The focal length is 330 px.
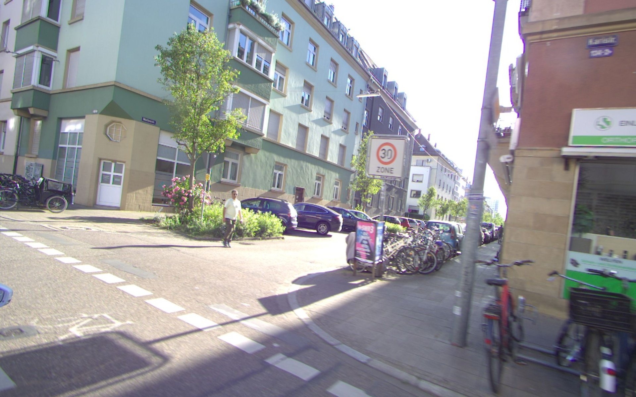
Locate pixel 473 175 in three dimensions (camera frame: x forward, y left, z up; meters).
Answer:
(4.11, -1.94, 0.39)

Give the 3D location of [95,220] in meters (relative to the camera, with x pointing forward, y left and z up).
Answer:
(11.26, 7.72, -0.42)

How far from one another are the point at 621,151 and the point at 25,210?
16069mm

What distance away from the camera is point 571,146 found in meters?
5.64

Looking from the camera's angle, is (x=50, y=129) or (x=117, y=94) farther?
(x=50, y=129)

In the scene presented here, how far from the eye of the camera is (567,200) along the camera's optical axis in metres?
5.66

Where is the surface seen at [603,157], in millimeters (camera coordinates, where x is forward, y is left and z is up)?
(5329, -4621, 784)

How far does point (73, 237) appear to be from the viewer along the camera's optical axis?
7649 millimetres

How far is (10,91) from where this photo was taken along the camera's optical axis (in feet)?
67.1

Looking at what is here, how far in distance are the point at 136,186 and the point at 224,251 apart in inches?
346

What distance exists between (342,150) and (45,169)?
2251 centimetres

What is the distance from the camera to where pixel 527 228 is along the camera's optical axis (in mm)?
5936

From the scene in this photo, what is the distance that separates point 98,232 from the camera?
8.87 m

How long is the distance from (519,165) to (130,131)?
49.6ft

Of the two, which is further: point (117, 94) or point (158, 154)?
point (158, 154)

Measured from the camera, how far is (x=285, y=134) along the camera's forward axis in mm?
23836

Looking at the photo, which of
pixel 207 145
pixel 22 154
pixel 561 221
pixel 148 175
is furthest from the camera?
pixel 22 154

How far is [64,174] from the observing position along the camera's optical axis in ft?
53.3

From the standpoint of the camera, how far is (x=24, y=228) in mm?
7915

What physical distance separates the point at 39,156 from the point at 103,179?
6.14 m

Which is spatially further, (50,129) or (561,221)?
(50,129)

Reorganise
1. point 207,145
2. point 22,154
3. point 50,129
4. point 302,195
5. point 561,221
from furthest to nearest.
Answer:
point 302,195, point 22,154, point 50,129, point 207,145, point 561,221

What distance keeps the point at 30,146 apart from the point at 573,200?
963 inches
